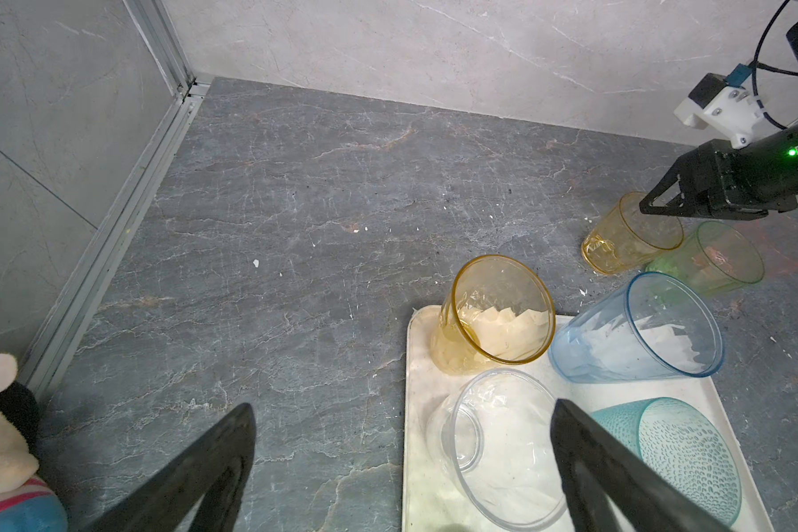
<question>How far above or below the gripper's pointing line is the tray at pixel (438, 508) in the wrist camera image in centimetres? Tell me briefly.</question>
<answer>A correction of 23.9 cm down.</answer>
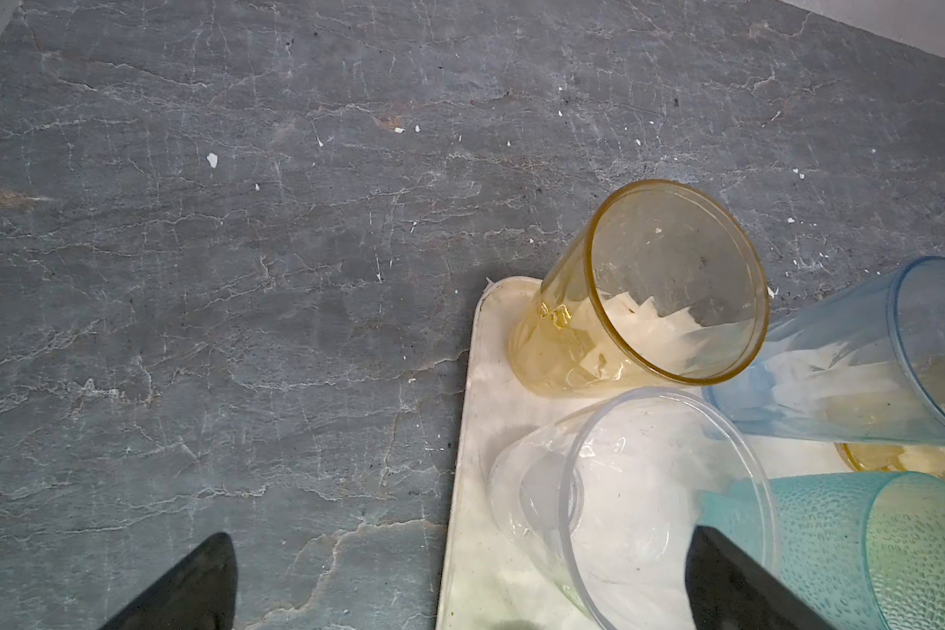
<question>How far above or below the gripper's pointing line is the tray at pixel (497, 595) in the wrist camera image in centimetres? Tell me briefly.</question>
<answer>A correction of 17.2 cm down.</answer>
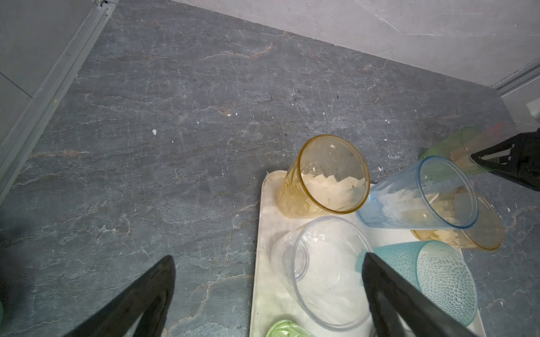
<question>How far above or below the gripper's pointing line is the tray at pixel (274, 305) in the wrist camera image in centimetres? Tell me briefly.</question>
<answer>A correction of 20.0 cm down.</answer>
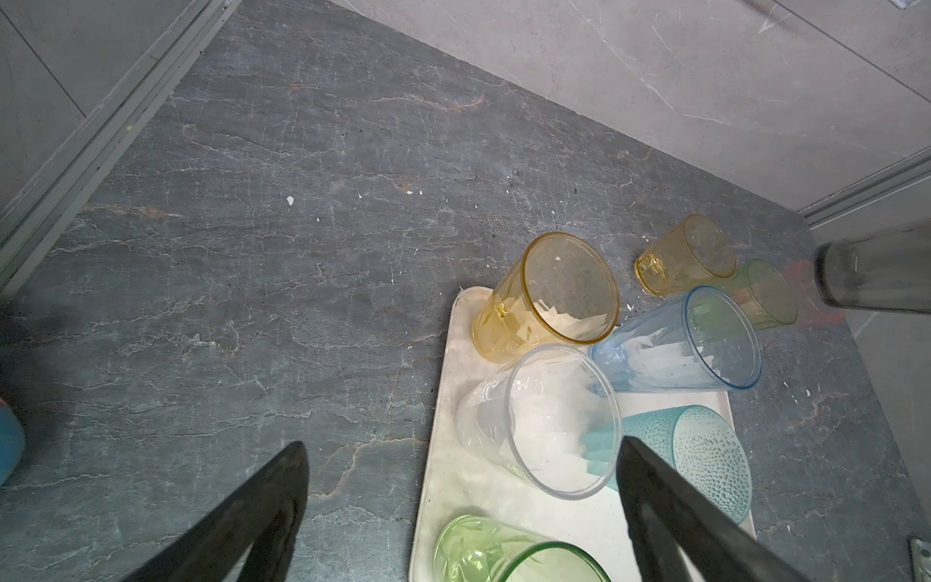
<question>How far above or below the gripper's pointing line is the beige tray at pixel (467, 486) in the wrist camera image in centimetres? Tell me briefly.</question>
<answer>A correction of 20.3 cm down.</answer>
